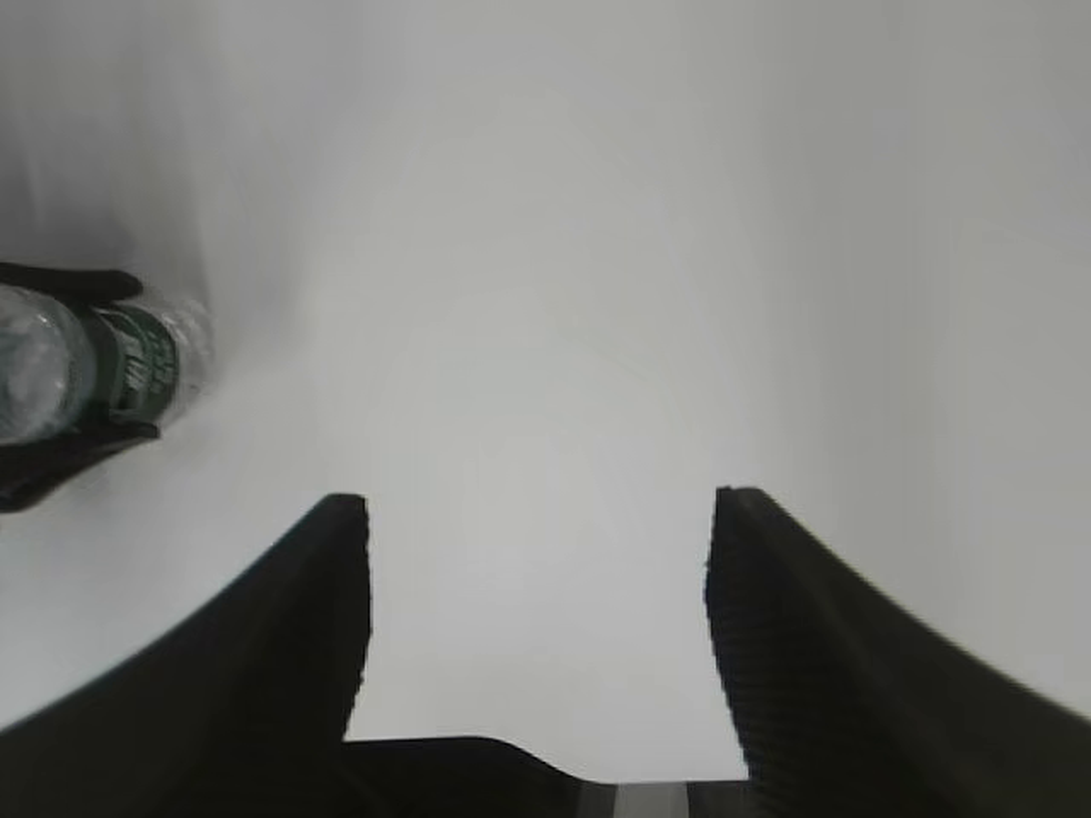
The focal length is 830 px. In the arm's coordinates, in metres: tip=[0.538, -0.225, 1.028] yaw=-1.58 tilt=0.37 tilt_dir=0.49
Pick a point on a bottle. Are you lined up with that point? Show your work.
Bottle: pixel (94, 365)
Going straight down, the gripper lands at: (632, 381)
Gap right in the picture: about -0.190 m
Gap up in the picture: about 0.010 m
Picture right, in the arm's axes = (cos(yaw), sin(yaw)) = (cos(-1.58), sin(-1.58)) = (-0.009, -1.000)
Picture up, in the arm's axes = (-sin(yaw), cos(yaw)) = (1.000, -0.009)
Move = gap right * picture right + gap up * picture up = -0.190 * (-0.009, -1.000) + 0.010 * (1.000, -0.009) = (0.012, 0.190) m
Goal = tip + move = (0.538, -0.225) + (0.012, 0.190) = (0.550, -0.035) m
Length of the move = sqrt(0.012^2 + 0.190^2) = 0.190 m
Lined up (within 0.02 m)? 0.190 >= 0.02, so no
